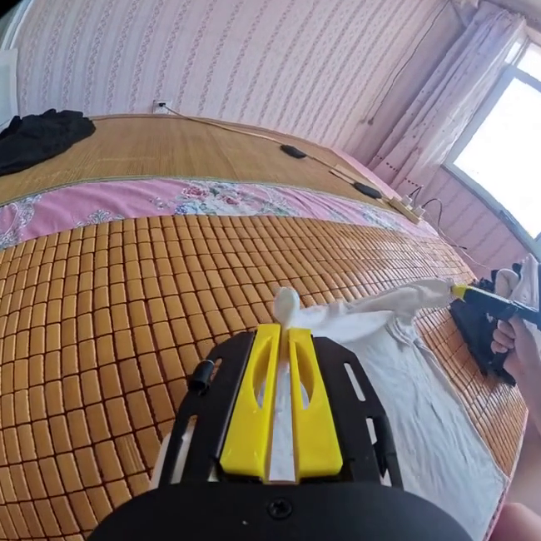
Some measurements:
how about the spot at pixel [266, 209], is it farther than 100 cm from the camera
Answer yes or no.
no
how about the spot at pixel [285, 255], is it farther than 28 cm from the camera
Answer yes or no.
yes
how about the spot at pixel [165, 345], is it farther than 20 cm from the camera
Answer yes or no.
yes
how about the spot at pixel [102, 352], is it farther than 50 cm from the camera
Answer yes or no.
no
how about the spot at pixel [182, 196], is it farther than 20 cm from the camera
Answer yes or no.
yes
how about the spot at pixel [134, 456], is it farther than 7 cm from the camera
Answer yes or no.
yes
